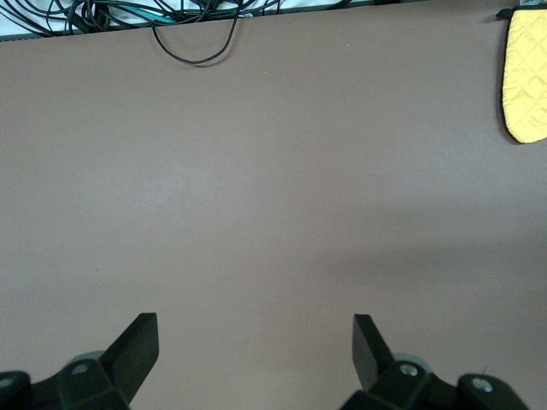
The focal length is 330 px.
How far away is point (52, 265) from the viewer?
24.99 inches

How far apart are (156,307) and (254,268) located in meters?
0.203

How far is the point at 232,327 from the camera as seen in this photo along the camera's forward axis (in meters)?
0.626

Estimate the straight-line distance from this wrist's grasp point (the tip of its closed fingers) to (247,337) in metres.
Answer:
0.498

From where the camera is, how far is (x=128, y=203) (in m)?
0.625

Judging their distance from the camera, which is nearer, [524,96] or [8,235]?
[524,96]

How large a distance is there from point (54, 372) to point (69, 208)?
1.064 ft

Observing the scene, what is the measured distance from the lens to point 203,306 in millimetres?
626

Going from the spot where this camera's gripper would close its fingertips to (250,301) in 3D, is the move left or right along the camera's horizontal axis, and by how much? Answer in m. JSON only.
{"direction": "left", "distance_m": 0.037}

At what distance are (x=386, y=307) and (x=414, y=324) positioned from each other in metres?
0.060

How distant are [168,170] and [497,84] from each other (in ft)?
2.028

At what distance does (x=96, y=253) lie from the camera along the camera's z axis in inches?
24.83

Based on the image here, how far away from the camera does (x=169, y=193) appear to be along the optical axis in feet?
2.036

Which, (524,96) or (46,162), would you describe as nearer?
(524,96)

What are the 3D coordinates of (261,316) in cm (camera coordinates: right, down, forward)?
(-2.7, 20.3, 62.2)

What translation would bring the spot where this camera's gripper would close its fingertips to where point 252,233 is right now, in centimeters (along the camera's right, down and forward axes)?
(-3.4, -1.6, 45.3)

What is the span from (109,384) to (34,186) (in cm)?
68.6

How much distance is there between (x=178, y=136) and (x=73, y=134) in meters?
0.203

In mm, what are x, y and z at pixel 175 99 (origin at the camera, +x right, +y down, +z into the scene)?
(-187, -203, 614)

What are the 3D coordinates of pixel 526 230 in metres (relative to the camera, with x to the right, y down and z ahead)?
(0.456, 0.039, 0.596)

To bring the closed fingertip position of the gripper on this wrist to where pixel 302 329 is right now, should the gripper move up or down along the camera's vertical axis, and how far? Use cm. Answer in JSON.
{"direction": "down", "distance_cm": 16.4}

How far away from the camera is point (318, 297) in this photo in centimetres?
61.6

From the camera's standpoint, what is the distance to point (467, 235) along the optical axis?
60.1 centimetres

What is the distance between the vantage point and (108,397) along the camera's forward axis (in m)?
0.084
